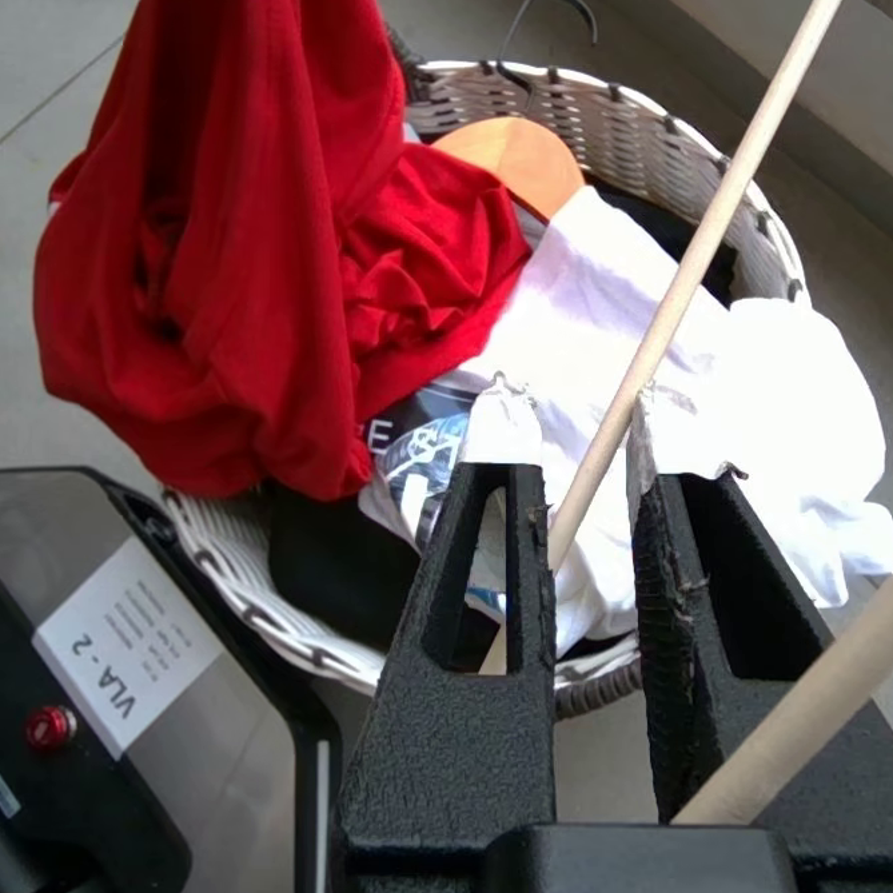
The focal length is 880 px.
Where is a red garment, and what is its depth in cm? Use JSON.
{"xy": [284, 255], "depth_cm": 28.9}
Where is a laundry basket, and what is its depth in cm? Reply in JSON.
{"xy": [641, 148], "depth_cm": 49.3}
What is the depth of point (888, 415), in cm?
74.5
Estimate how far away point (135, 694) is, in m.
0.529
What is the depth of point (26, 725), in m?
0.543
